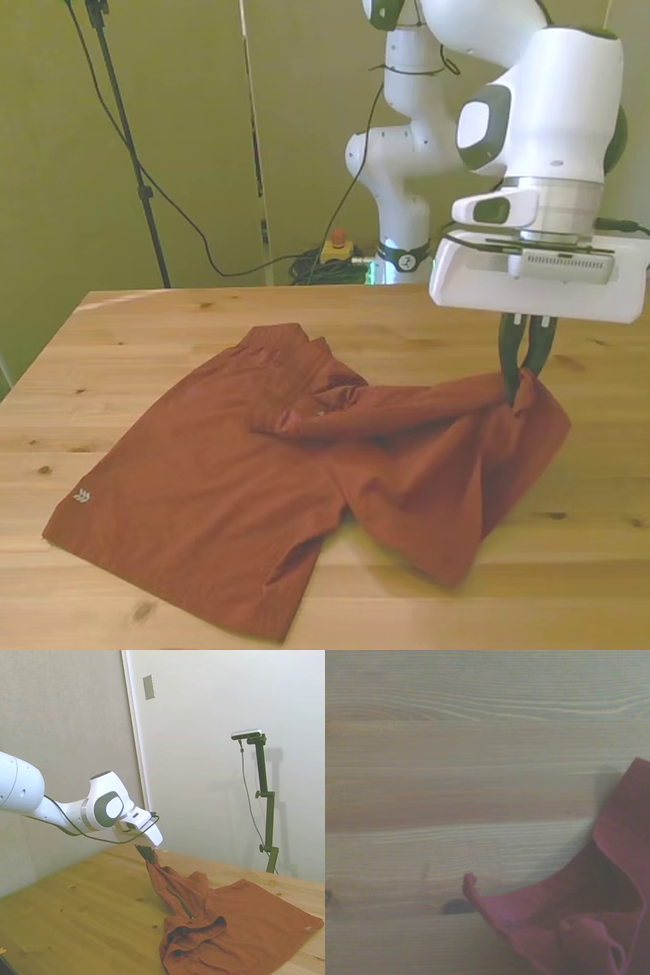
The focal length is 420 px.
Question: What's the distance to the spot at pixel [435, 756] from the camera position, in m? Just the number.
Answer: 0.301

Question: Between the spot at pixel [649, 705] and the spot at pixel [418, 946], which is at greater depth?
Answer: spot at pixel [649, 705]

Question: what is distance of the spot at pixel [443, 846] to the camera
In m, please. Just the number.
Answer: 0.274

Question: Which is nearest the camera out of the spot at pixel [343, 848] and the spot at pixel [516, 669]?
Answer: spot at pixel [343, 848]

